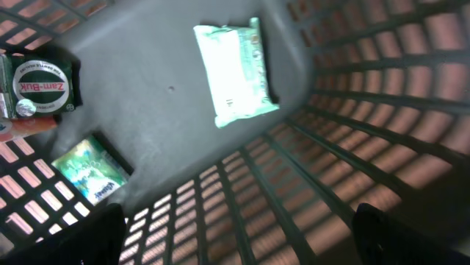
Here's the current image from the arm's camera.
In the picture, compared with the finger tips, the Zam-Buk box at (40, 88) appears higher.
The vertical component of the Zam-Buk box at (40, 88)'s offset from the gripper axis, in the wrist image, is 0.1 inches up.
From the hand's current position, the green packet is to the left.
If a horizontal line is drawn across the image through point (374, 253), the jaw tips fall above it.
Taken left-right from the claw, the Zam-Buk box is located 8.4 inches left.
